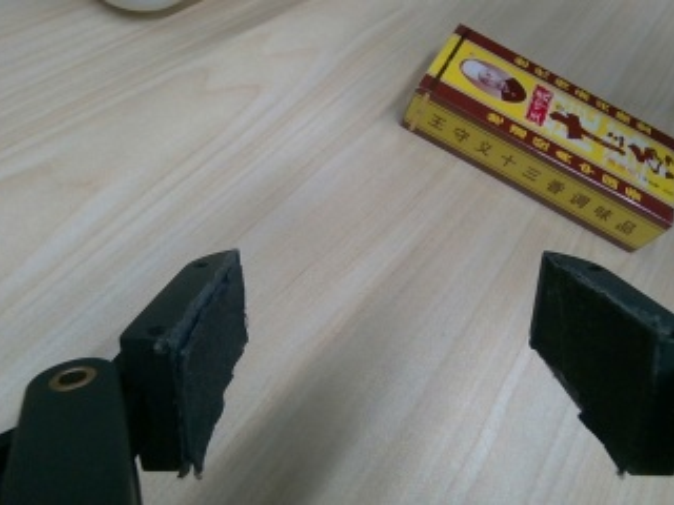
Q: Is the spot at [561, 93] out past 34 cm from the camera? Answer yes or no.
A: No
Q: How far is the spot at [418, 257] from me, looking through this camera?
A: 17.6 cm
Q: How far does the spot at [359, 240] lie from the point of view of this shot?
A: 17.4 cm
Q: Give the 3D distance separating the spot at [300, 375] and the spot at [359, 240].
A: 5.6 cm
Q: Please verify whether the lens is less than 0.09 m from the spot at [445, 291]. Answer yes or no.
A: No
